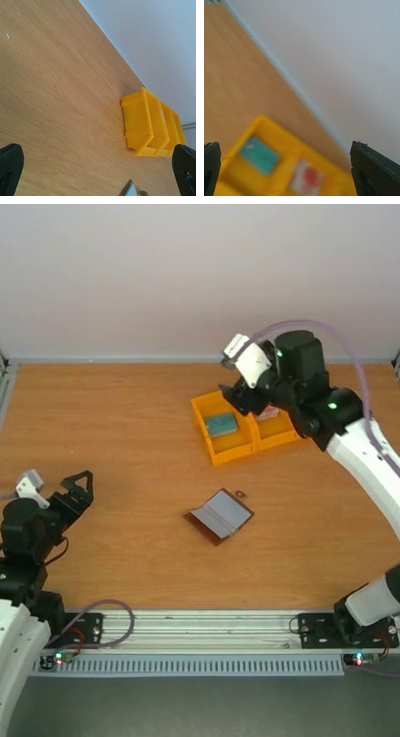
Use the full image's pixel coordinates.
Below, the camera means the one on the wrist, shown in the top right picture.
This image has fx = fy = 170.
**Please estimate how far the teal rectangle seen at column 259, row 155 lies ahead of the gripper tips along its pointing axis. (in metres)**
0.225 m ahead.

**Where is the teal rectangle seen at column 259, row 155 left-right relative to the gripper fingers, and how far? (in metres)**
I'd say 0.063 m left.

